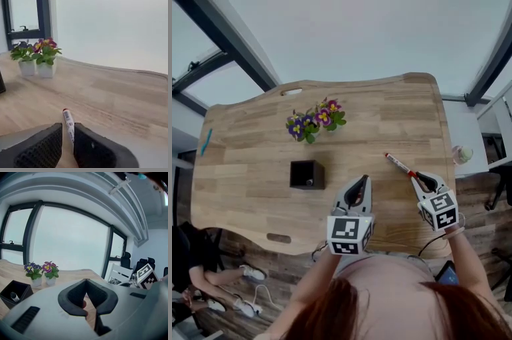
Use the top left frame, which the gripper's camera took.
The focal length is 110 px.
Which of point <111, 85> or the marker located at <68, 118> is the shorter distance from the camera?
the marker located at <68, 118>

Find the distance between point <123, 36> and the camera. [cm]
74.9 cm

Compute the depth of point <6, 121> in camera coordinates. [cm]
21.3 cm

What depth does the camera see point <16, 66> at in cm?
53.8 cm

